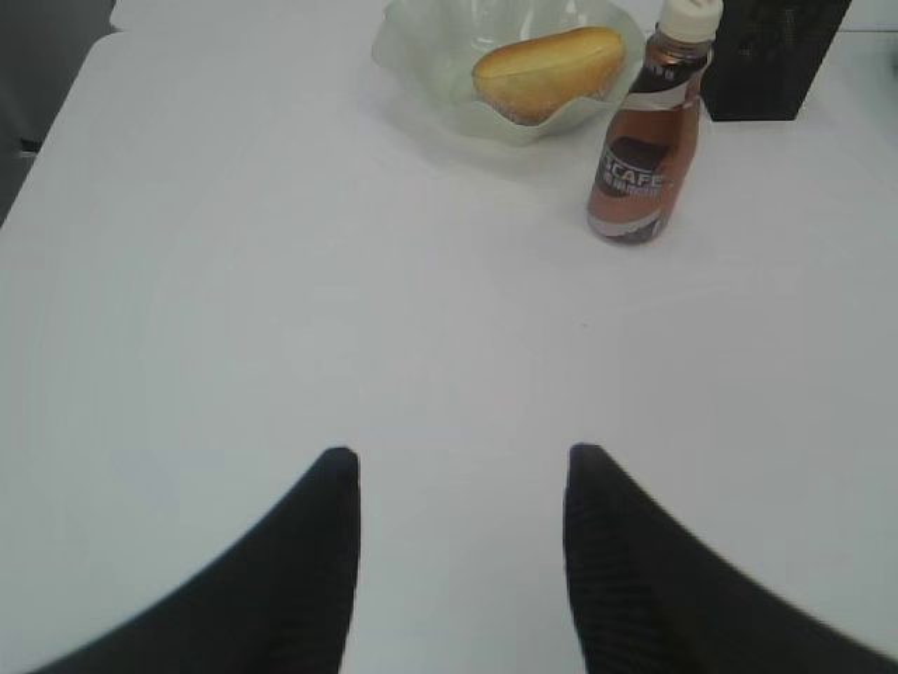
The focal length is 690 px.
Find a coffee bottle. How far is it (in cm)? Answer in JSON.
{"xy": [653, 132], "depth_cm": 42.0}
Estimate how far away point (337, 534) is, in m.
0.100
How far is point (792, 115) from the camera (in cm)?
58.1
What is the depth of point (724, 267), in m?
0.479
